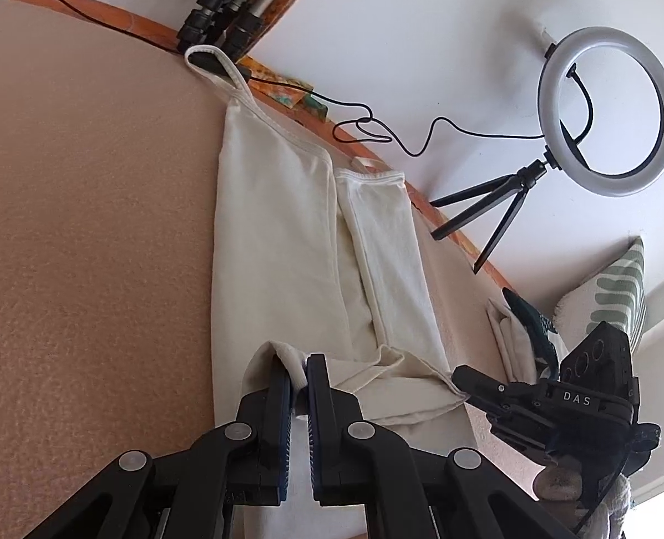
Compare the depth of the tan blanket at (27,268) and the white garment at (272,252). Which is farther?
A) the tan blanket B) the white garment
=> B
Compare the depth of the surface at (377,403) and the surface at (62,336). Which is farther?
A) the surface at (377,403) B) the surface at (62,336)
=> A
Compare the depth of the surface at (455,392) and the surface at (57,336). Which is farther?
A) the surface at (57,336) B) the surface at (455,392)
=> B
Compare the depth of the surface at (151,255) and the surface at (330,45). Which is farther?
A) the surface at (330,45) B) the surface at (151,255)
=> A
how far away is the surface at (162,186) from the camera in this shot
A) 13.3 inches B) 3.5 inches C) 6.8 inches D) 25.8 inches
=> C
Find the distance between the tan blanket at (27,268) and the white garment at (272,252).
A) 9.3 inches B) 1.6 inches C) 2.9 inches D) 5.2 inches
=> D
